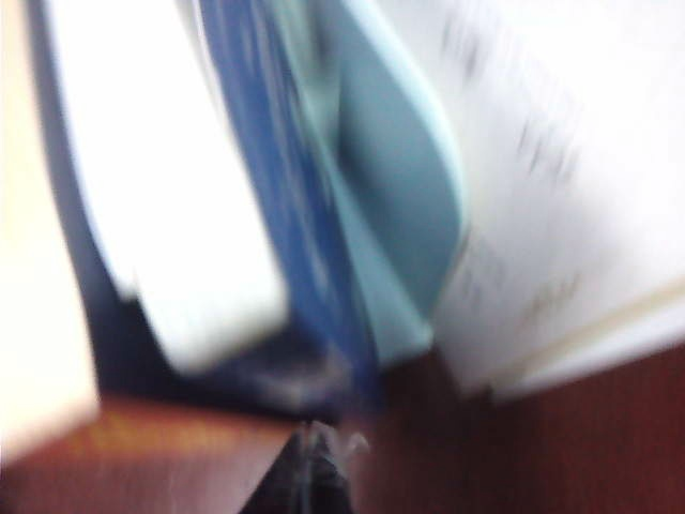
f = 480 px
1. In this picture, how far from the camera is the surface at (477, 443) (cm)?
Estimated at 25.7 centimeters.
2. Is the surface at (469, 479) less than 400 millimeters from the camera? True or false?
true
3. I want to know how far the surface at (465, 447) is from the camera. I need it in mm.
Maybe 257 millimeters.
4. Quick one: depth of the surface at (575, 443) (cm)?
About 25.6 centimeters.
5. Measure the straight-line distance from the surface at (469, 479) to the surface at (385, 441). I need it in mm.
About 46 millimeters apart.
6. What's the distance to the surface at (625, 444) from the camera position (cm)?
Depth: 25.4 centimeters.
